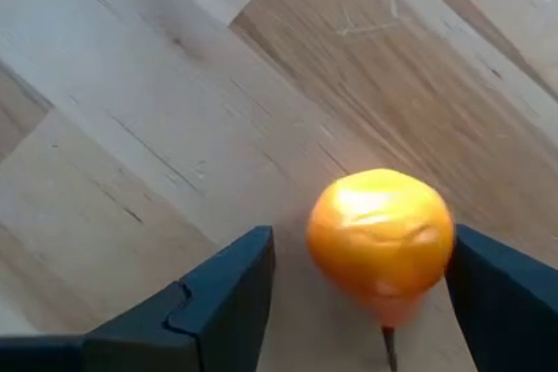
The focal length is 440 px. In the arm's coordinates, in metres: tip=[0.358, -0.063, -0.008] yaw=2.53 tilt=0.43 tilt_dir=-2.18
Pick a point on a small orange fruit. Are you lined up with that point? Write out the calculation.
Small orange fruit: pixel (381, 235)
Spot straight below the gripper: (365, 238)
Gap right in the image: about 0.001 m
Gap up in the image: about 0.003 m
Image right, in the arm's axes = (cos(yaw), sin(yaw)) = (cos(2.53), sin(2.53)) = (-0.819, 0.574)
Image up, in the arm's axes = (-sin(yaw), cos(yaw)) = (-0.574, -0.819)
Move = gap right * image right + gap up * image up = 0.001 * (-0.819, 0.574) + 0.003 * (-0.574, -0.819) = (-0.003, -0.002) m
Goal = tip + move = (0.358, -0.063) + (-0.003, -0.002) = (0.355, -0.065) m
Distance to move = sqrt((-0.003)^2 + (-0.002)^2) = 0.004 m
Lined up (within 0.02 m)? 0.004 < 0.02, so yes
